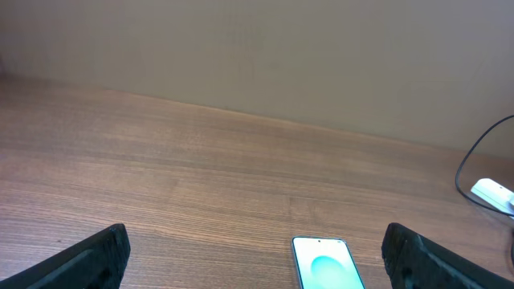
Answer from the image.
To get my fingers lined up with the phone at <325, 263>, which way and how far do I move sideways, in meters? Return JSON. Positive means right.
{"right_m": 0.078}
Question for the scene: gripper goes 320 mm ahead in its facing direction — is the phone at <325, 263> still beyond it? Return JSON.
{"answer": false}
